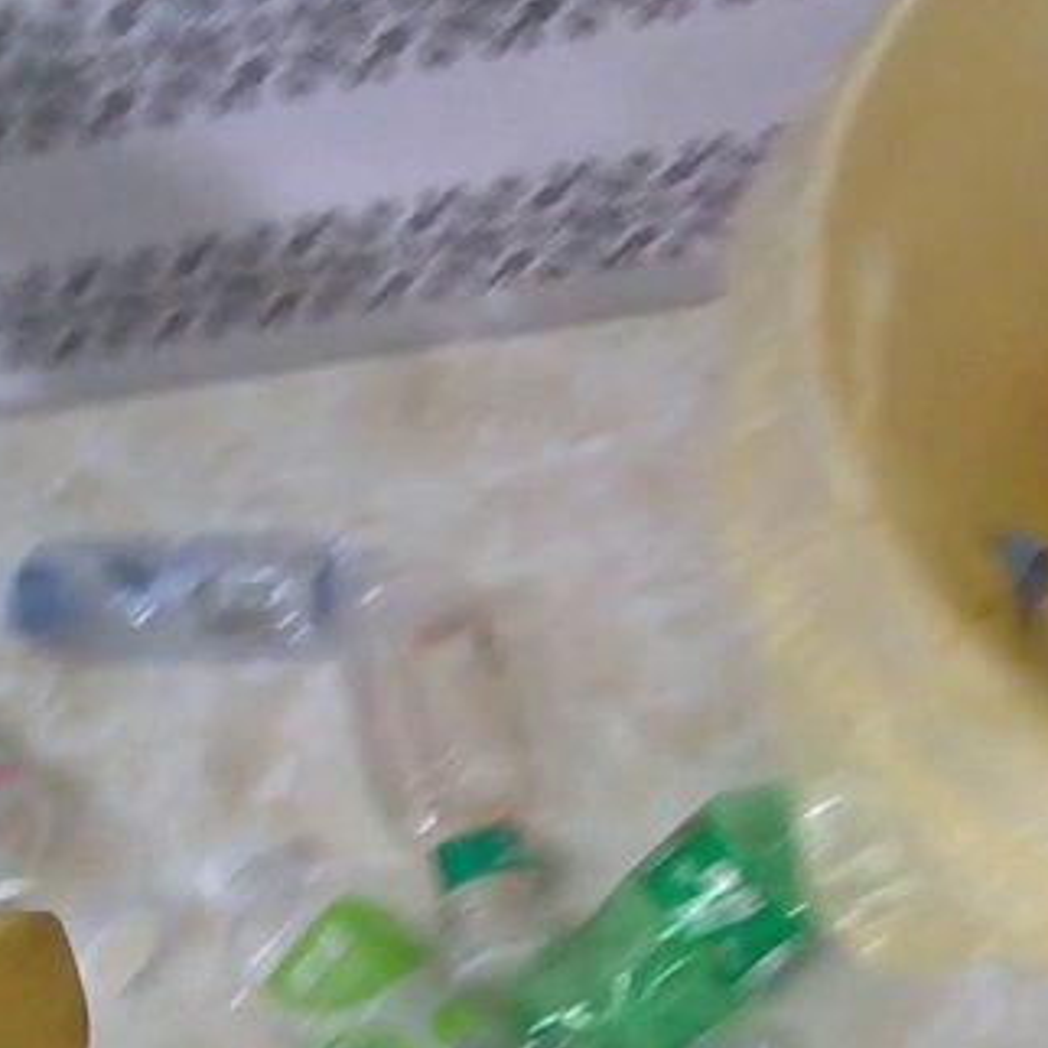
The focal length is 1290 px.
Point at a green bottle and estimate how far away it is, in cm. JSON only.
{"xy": [711, 916], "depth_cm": 42.9}
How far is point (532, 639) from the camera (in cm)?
56.3
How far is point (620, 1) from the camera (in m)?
0.470
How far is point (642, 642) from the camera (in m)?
0.550
